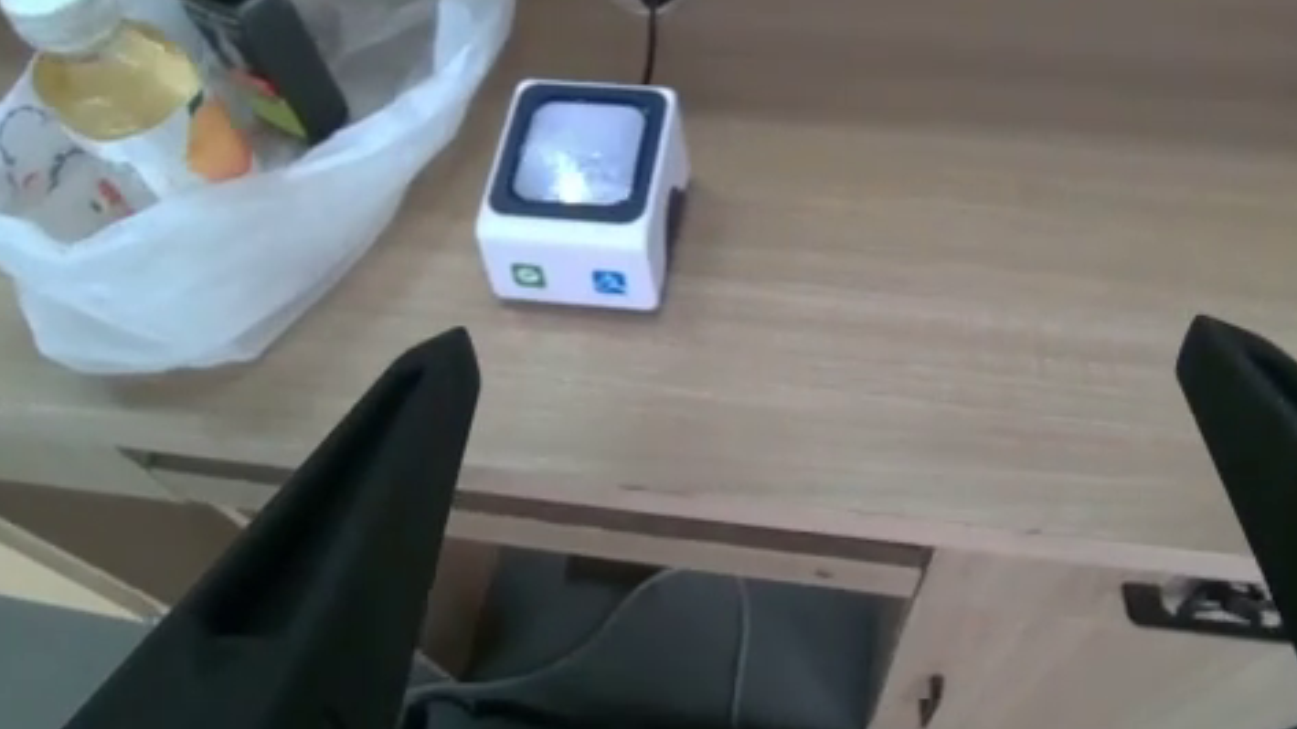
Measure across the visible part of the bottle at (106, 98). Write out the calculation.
Physical span: about 5.9 cm
Opposite edges: (73, 132), (166, 39)
Apparent span = sqrt((166 - 73)^2 + (132 - 39)^2) = 132 px
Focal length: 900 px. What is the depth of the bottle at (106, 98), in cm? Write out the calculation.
Depth = focal length * physical span / apparent span = 900 * 5.9 / 132 = 40.2 cm
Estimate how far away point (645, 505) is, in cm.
45.6
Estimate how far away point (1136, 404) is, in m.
0.466
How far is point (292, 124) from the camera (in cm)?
56.8
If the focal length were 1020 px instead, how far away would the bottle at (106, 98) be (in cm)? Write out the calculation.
Depth = focal length * physical span / apparent span = 1020 * 5.9 / 132 = 45.6 cm
